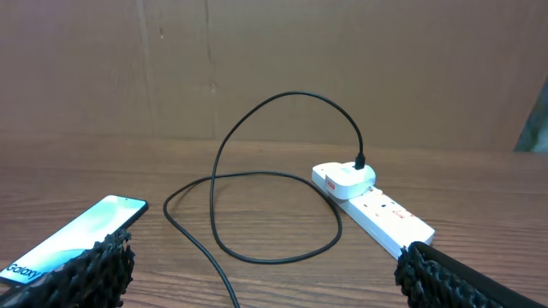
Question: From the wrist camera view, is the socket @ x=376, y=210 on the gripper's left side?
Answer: Nope

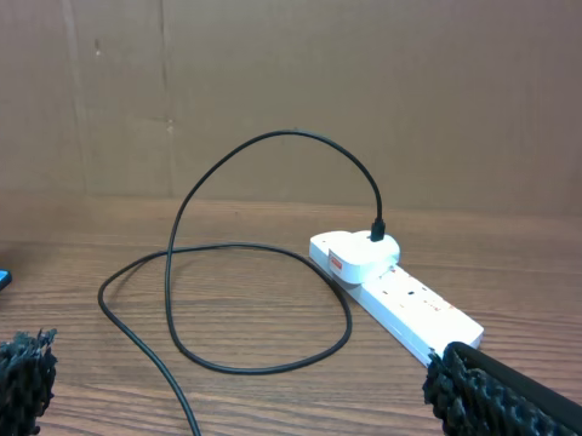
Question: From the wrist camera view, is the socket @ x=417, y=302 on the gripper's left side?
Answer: Nope

